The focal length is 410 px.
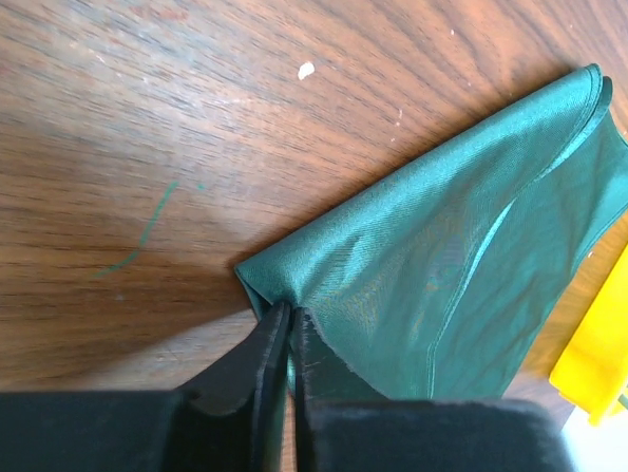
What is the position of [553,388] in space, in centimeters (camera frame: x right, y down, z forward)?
(29.4, 18.7, 49.5)

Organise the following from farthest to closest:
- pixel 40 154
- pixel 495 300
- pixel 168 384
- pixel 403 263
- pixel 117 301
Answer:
pixel 495 300 > pixel 403 263 > pixel 168 384 > pixel 117 301 > pixel 40 154

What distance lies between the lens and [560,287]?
33.8cm

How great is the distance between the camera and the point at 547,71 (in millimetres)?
208

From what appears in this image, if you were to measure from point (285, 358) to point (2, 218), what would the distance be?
0.241ft

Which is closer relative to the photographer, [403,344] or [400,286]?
[400,286]

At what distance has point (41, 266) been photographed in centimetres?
10.4

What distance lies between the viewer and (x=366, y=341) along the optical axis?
19.6cm

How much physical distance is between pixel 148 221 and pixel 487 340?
0.261m

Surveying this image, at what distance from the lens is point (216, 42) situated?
109 millimetres

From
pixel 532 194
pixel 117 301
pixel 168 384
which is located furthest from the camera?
pixel 532 194

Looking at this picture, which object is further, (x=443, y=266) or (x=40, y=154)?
(x=443, y=266)

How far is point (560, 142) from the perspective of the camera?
216 mm

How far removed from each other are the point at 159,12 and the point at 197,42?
0.011 metres

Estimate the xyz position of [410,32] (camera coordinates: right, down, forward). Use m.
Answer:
(0.034, -0.072, 0.146)

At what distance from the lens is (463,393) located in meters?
0.305

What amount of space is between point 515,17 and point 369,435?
0.200 m

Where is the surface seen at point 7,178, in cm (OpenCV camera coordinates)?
(-7.0, -1.3, 9.3)

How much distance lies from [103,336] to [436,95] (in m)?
0.149

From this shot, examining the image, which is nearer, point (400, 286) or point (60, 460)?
point (60, 460)

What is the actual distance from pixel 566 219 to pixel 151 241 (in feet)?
0.933

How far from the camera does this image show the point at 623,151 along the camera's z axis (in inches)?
11.75

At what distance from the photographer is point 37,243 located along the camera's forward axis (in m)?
0.102
